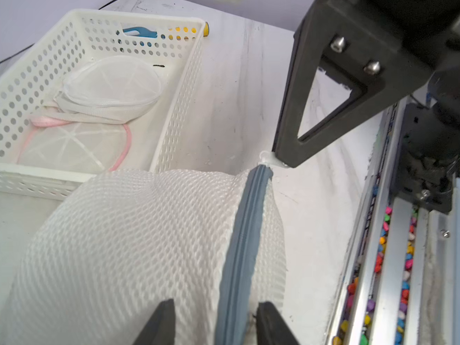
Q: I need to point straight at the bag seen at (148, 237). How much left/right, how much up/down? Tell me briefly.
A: Adjust 0.035 metres left and 0.011 metres up.
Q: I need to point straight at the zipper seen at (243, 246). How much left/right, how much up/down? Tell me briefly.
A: Adjust 0.010 metres right and 0.021 metres up.
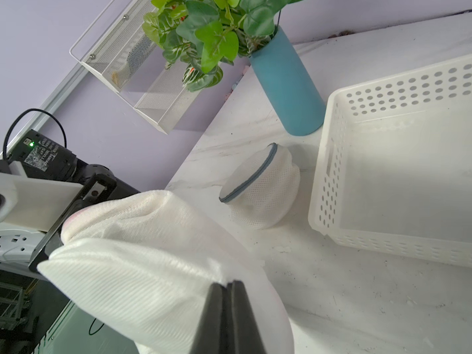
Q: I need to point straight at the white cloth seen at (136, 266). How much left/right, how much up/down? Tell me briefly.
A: Adjust 0.039 metres left and 0.008 metres up.
